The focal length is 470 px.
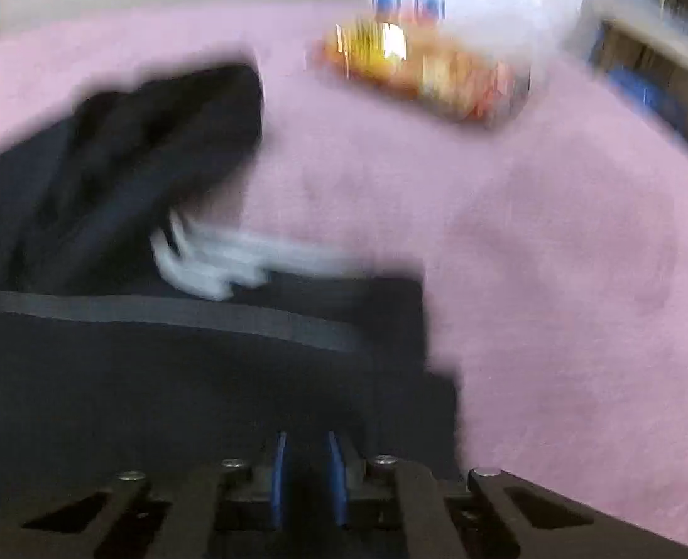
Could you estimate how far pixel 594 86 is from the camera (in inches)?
32.83

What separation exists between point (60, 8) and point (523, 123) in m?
1.71

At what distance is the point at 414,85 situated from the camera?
511mm

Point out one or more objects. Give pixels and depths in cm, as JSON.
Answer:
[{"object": "orange snack packet", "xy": [428, 65], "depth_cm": 51.7}]

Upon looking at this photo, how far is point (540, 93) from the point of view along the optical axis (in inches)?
27.04

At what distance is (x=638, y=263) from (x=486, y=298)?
0.19 metres

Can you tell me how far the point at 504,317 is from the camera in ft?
0.98

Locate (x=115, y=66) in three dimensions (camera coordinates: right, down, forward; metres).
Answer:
(-0.349, -0.347, 0.620)

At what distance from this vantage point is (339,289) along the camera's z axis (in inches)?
11.05

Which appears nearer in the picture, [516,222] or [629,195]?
[516,222]

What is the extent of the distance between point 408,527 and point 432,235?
0.30 metres

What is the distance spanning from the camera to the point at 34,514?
62 millimetres

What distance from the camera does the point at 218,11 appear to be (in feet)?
3.00

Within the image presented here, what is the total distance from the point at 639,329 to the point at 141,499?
354 mm

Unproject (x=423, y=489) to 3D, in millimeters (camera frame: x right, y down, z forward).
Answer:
(16, 40, 83)

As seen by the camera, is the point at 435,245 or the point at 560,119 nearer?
the point at 435,245

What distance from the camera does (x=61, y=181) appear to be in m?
0.30

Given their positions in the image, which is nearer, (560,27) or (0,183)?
(0,183)
